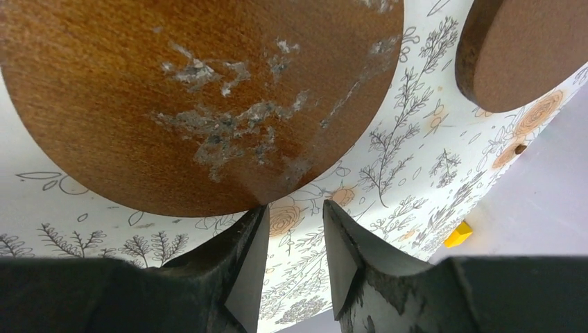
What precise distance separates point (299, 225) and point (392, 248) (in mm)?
98

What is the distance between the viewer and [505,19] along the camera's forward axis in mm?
115

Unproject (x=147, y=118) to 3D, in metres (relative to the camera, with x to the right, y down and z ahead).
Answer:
(-0.042, -0.014, 0.084)

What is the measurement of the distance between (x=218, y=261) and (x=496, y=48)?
13.7 cm

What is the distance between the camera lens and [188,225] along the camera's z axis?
0.448 ft

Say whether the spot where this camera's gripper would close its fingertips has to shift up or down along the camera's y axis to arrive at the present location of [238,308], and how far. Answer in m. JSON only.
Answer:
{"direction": "down", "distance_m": 0.017}

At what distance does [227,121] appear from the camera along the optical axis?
9.6cm

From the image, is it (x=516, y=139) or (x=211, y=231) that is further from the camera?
(x=516, y=139)

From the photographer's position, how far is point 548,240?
27.4 cm

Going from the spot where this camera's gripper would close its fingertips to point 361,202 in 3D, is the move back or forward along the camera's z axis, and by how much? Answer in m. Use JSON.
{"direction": "forward", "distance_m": 0.043}

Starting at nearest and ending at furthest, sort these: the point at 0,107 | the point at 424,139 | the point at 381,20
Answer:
the point at 0,107
the point at 381,20
the point at 424,139

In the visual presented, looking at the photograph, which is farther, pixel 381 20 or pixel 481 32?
pixel 481 32

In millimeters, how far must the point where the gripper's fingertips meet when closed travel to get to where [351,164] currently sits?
37

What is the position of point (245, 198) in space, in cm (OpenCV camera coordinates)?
(-2.2, 1.3, 13.1)

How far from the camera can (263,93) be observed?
9.4 centimetres

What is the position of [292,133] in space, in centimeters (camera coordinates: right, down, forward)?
(-0.1, -1.4, 11.4)

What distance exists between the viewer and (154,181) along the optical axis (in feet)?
0.334

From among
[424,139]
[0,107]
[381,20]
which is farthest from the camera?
[424,139]

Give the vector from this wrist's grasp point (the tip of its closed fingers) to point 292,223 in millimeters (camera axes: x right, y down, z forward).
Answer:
(-1, 13, 25)

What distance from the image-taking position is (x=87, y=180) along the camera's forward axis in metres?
0.090

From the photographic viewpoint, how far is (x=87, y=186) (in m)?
0.092

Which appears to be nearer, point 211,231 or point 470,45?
point 470,45

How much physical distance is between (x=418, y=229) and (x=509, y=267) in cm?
26.9

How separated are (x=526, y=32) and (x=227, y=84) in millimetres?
128

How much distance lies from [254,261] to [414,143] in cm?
11.6

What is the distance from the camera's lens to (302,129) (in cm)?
11.4

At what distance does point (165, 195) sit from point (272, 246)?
8.9cm
